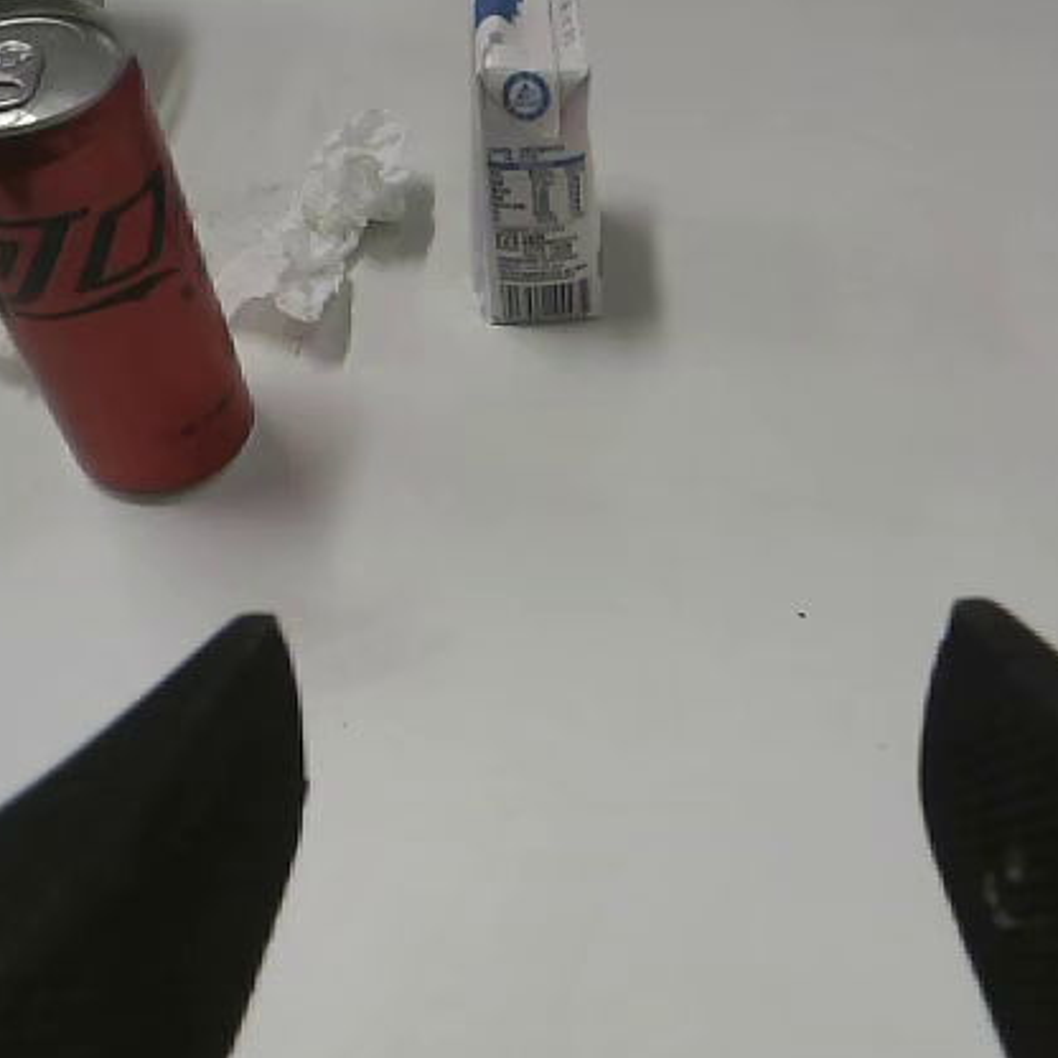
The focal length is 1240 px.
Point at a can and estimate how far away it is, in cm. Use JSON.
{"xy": [21, 95], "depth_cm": 28.3}
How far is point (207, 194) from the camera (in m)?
0.47
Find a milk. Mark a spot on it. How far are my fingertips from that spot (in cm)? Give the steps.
Where the fingertips would meet: at (621, 711), depth ≈ 12.1 cm
Milk: at (535, 214), depth ≈ 39.3 cm
Forward = object depth - fingertip depth = 39.3 - 12.1 = 27.2 cm
Right of the fingertips ≈ -3.0 cm
Down from the fingertips ≈ -9.9 cm
Total distance = √(forward² + right² + down²) = √(27.2² + (-3.0)² + (-9.9)²) = 29.1 cm
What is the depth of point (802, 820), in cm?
32.4
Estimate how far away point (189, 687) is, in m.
0.10
